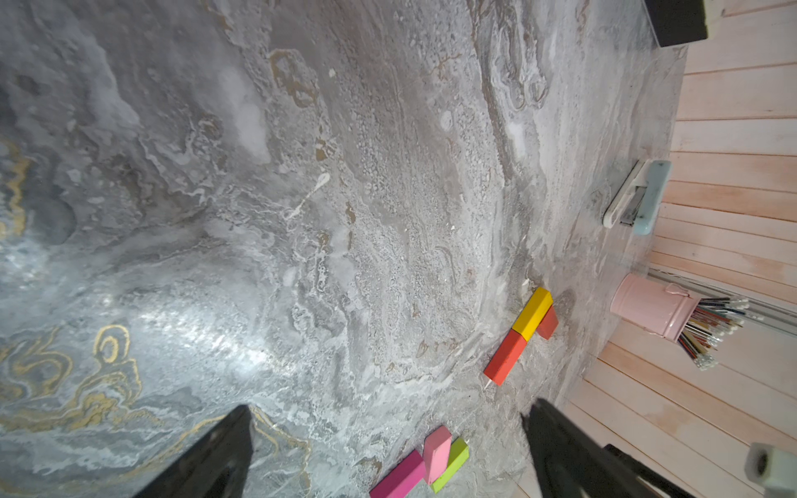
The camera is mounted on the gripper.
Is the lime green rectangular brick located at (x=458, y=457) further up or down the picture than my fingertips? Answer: Down
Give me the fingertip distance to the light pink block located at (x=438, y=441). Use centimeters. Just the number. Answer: 24.8
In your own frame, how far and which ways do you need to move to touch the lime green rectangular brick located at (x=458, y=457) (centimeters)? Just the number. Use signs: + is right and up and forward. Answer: 8.1, -27.1, 13.6
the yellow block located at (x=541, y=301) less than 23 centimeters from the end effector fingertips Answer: No
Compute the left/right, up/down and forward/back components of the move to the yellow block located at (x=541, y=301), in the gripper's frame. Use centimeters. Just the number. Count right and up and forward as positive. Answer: 17.7, -10.7, 20.8
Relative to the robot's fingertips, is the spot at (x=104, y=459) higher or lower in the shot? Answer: Lower
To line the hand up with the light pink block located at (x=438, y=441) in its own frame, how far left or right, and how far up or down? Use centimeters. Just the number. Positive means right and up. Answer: 5.0, -21.2
